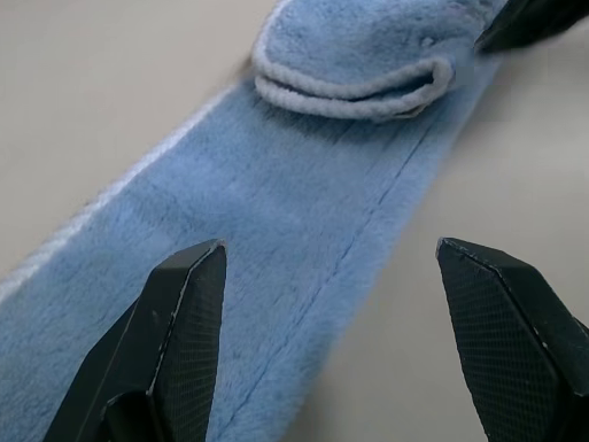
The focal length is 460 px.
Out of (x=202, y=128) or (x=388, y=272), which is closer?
(x=388, y=272)

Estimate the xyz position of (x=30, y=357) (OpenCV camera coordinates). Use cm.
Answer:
(-8.4, 4.4, 14.4)

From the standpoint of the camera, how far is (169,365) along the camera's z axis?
2.51 inches

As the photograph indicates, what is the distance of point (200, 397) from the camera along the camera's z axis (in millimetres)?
76

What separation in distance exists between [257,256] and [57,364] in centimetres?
7.2

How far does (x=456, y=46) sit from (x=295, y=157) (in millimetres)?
87

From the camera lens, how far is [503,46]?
14.8 centimetres

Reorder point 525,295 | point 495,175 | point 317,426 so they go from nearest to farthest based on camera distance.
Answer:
point 525,295 < point 317,426 < point 495,175

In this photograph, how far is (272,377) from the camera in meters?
0.134

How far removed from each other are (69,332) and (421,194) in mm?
137

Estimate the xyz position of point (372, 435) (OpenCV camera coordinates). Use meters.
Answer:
(0.021, 0.058, 0.122)

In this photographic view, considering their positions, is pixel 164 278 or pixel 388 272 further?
pixel 388 272

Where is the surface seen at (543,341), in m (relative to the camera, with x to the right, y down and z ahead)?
(0.035, 0.017, 0.064)

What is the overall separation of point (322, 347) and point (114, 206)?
0.358 feet

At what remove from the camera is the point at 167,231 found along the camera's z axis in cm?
17.6

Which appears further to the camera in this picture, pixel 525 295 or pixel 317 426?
pixel 317 426

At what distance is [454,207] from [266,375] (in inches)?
3.78

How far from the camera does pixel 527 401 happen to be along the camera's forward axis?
2.62 inches

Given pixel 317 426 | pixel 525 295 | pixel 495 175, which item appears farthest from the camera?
pixel 495 175

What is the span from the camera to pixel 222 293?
0.106 m

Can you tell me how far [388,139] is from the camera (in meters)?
0.201

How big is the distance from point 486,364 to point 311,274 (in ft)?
0.268

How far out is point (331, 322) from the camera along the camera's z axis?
0.146 metres
